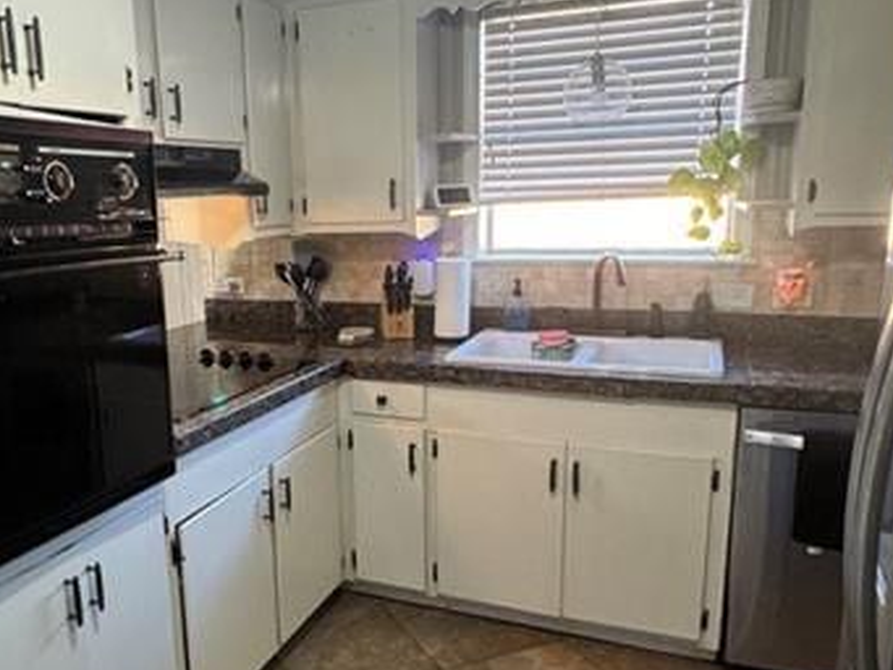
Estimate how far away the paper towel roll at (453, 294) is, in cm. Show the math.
Edges: (455, 255), (451, 342)
True size ≈ 32.4 cm
Size in the image = √((455 - 451)² + (342 - 255)²) = 87 px
Focal length ≈ 810 px
Distance = focal length · true size / size in the image = 810 · 32.4 / 87 = 301.7 cm
